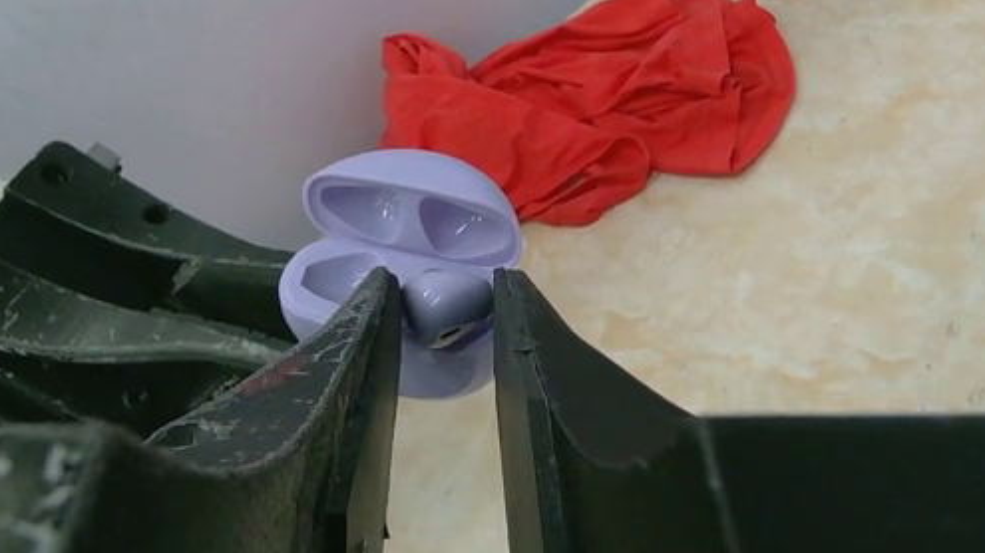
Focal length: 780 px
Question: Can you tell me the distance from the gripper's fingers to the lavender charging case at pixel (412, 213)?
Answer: 1.8 cm

